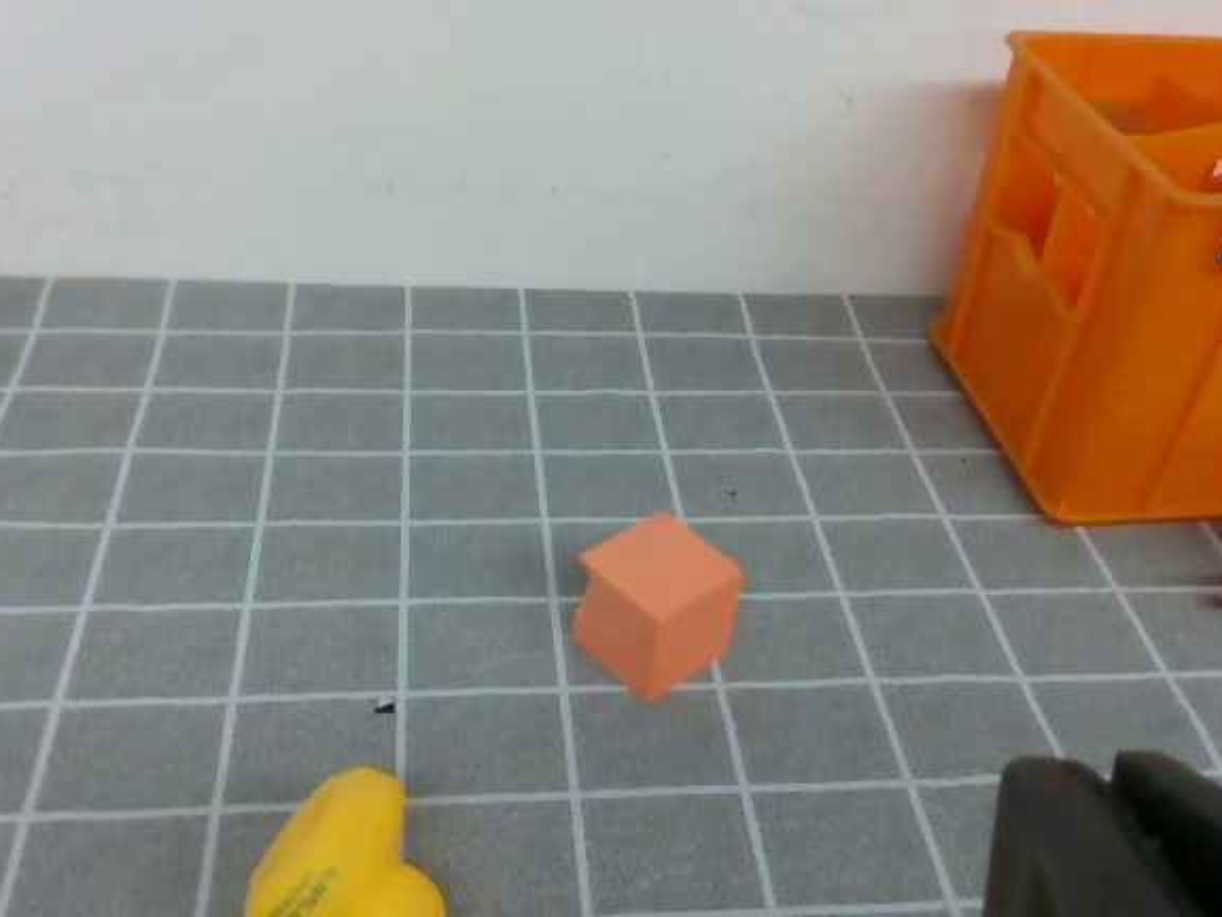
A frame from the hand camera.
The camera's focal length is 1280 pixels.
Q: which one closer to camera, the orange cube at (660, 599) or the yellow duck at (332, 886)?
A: The yellow duck.
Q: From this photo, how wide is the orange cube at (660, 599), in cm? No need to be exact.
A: 5 cm.
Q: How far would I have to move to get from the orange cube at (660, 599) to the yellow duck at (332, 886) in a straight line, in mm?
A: 130 mm.
